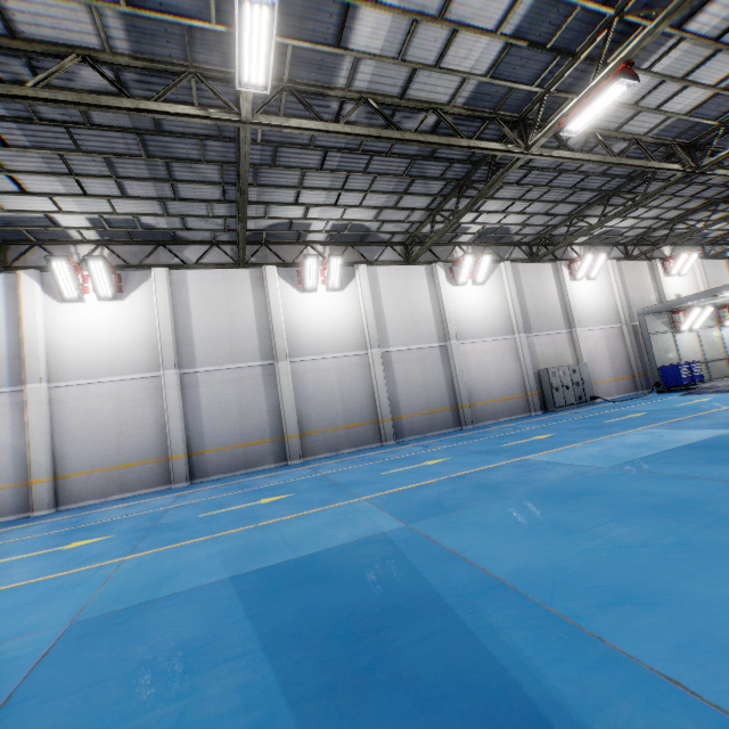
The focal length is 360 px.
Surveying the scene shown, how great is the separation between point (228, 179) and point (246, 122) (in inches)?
152

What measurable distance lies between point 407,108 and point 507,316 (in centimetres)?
1208

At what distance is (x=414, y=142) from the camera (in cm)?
908

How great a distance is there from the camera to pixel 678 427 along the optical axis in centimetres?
920

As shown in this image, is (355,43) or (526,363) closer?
(355,43)

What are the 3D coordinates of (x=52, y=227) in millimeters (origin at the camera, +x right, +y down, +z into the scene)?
(-10256, -4519, 12000)

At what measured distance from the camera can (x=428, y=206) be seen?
14430 mm

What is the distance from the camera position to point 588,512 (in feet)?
15.3

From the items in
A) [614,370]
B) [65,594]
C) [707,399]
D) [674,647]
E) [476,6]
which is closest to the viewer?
[674,647]

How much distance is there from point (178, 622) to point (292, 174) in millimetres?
11480

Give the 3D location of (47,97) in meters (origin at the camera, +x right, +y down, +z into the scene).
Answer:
(-5.63, -4.74, 6.46)

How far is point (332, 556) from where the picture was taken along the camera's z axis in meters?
4.55

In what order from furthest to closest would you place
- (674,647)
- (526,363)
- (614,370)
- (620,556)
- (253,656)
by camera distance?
(614,370)
(526,363)
(620,556)
(253,656)
(674,647)

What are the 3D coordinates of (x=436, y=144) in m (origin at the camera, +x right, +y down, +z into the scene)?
(1.84, -5.59, 9.25)

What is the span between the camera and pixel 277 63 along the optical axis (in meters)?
7.71

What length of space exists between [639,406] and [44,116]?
20.9 m

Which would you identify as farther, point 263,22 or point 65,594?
point 263,22

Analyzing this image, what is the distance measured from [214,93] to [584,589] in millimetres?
10037

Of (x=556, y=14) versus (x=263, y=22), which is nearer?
(x=263, y=22)

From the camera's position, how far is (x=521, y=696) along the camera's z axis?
2.10 m

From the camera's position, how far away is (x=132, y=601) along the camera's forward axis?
415 centimetres

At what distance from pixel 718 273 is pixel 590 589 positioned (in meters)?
32.9

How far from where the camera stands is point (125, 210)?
11.8 metres
